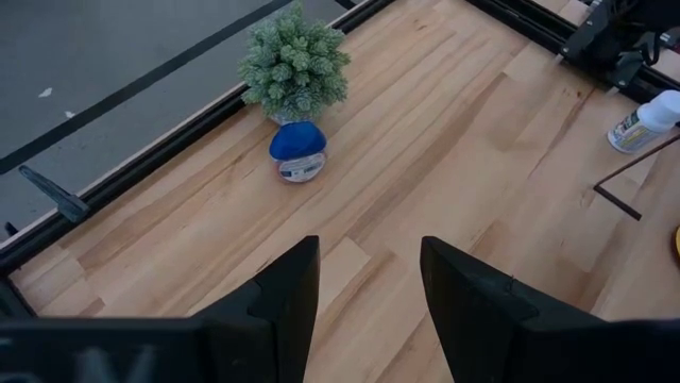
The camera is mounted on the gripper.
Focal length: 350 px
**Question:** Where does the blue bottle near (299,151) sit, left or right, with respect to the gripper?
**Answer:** That's left.

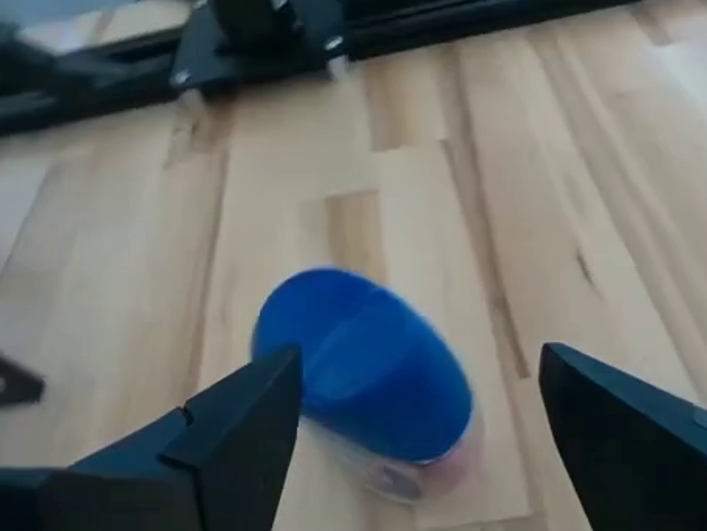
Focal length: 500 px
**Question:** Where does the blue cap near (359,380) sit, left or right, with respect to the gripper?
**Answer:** That's left.

